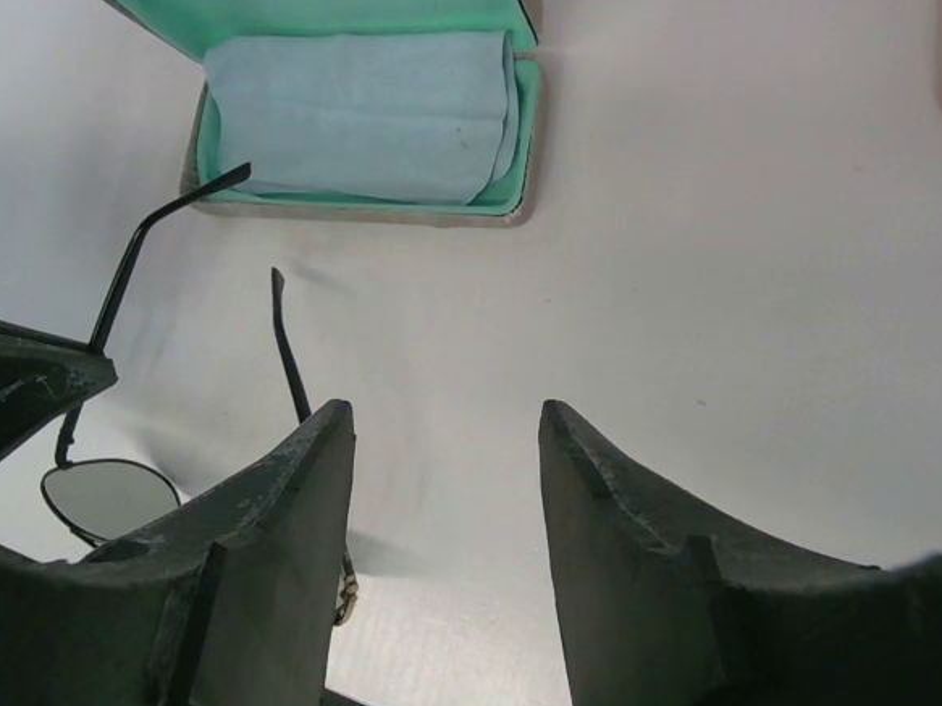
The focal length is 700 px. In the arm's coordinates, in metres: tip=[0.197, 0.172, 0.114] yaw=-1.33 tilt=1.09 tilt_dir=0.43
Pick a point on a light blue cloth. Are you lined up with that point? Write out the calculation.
Light blue cloth: pixel (359, 115)
Where the gripper would land if lowered vertically: (551, 429)
Error right in the picture ≈ -0.078 m
Error up in the picture ≈ 0.132 m
Picture right, in the arm's axes = (cos(yaw), sin(yaw)) = (cos(-1.33), sin(-1.33)) = (0.238, -0.971)
Picture up, in the arm's axes = (-sin(yaw), cos(yaw)) = (0.971, 0.238)
Move = error right * picture right + error up * picture up = -0.078 * (0.238, -0.971) + 0.132 * (0.971, 0.238) = (0.110, 0.107) m
Target = tip + move = (0.197, 0.172) + (0.110, 0.107) = (0.307, 0.279) m
Length of the move = sqrt(0.110^2 + 0.107^2) = 0.153 m
Lined up (within 0.02 m)? 0.153 >= 0.02, so no
